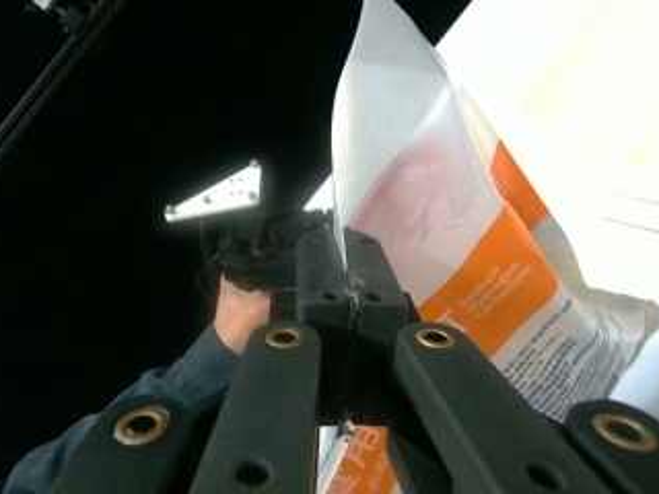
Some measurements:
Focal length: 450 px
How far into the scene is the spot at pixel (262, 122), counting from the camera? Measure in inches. 47 inches
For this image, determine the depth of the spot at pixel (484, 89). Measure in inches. 18 inches
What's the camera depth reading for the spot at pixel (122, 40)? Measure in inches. 38 inches
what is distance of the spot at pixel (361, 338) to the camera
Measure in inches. 3 inches
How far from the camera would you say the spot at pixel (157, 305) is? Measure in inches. 48 inches
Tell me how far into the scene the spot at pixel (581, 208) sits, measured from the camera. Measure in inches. 12 inches
